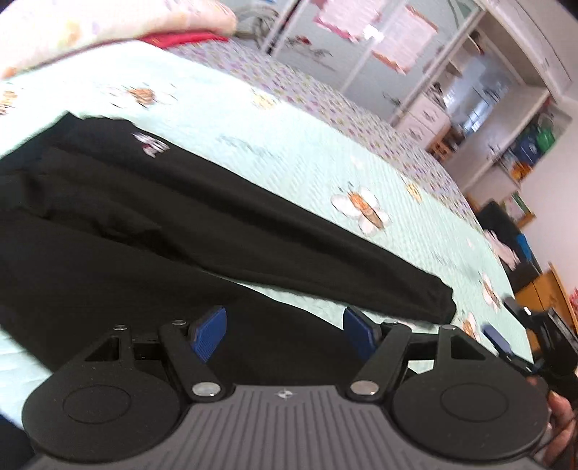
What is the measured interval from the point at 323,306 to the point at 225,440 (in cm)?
30.0

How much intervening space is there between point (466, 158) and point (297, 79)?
243.4 centimetres

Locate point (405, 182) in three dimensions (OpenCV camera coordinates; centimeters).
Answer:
(40.3, -20.9, 81.4)

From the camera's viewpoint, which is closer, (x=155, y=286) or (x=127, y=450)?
(x=127, y=450)

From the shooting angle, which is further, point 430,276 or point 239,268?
point 430,276

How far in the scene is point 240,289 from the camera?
0.915 ft

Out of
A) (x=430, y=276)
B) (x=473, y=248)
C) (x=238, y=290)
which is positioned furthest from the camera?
(x=473, y=248)

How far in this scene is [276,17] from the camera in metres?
1.624

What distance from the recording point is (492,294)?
68.0 cm

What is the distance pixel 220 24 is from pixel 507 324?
1.800 meters

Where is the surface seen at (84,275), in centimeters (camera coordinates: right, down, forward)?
(-18.3, 2.7, 19.5)

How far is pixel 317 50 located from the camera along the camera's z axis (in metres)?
1.801

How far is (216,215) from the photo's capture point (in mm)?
332

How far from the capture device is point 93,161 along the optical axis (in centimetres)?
26.8

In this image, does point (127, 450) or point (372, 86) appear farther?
point (372, 86)

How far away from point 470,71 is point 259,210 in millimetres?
3125

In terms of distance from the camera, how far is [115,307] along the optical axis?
0.202 meters

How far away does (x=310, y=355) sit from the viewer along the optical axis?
272 millimetres

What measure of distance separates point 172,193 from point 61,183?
0.147m

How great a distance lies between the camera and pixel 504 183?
1.985 metres

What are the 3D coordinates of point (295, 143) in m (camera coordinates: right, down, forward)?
(0.026, -0.239, 0.598)

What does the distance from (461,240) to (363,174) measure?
45.2cm

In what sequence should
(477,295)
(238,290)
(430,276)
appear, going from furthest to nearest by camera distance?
(477,295) > (430,276) > (238,290)
